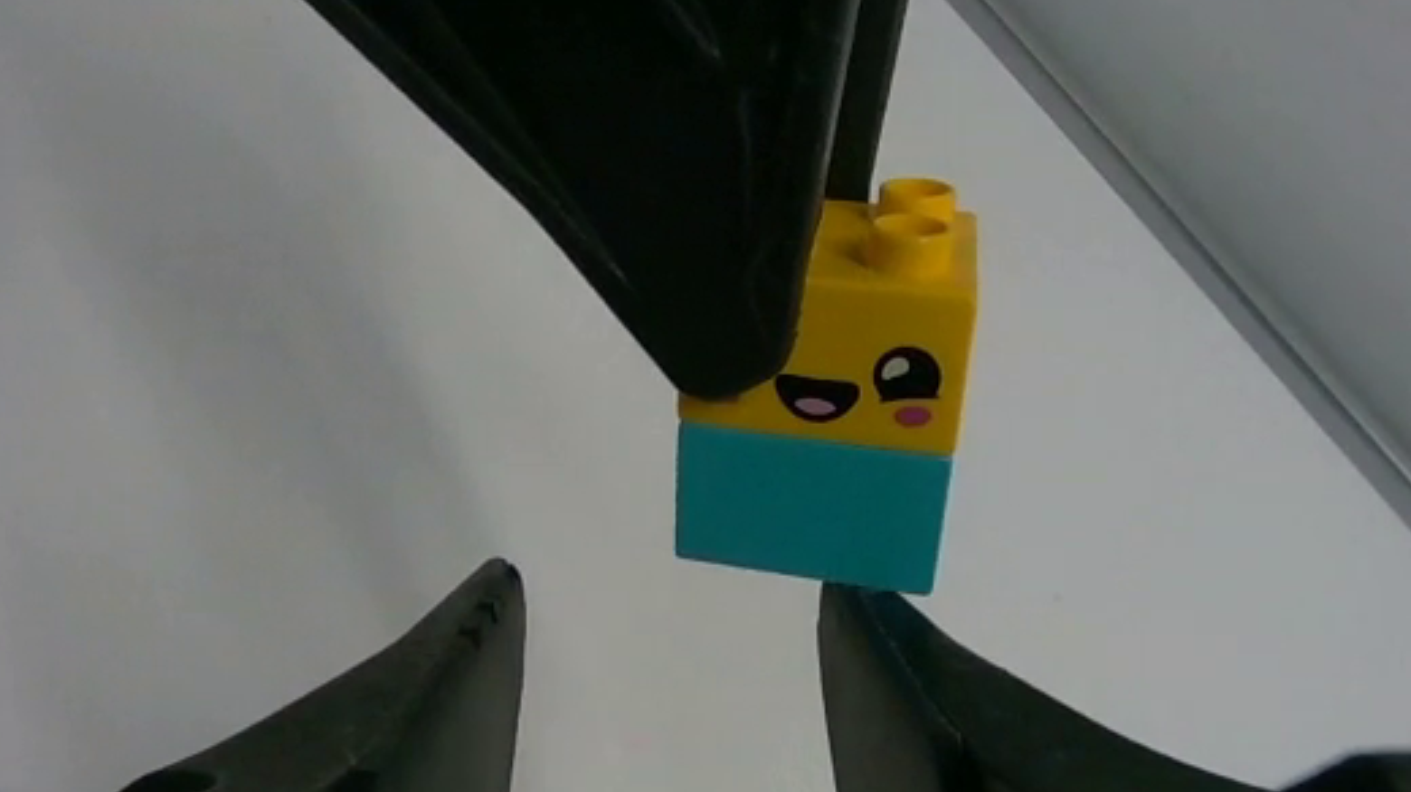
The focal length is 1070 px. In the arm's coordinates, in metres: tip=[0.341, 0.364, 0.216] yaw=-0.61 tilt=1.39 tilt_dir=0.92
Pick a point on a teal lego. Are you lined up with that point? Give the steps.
Teal lego: at (850, 513)
Where the gripper would land if it went straight down: (671, 592)
Gap right in the picture ~ 0.005 m
Gap up in the picture ~ -0.015 m (measured parallel to the ground, though from here the point appears above the landing spot)
Picture right, in the arm's axes = (cos(yaw), sin(yaw)) = (cos(-0.61), sin(-0.61)) = (0.820, -0.573)
Picture up, in the arm's axes = (-sin(yaw), cos(yaw)) = (0.573, 0.820)
Move = gap right * picture right + gap up * picture up = 0.005 * (0.820, -0.573) + (-0.015) * (0.573, 0.820) = (-0.004, -0.015) m
Goal = tip + move = (0.341, 0.364) + (-0.004, -0.015) = (0.337, 0.349) m
Distance to move = sqrt((-0.004)**2 + (-0.015)**2) = 0.016 m
Lined up (within 0.02 m)? 0.016 < 0.02, so yes
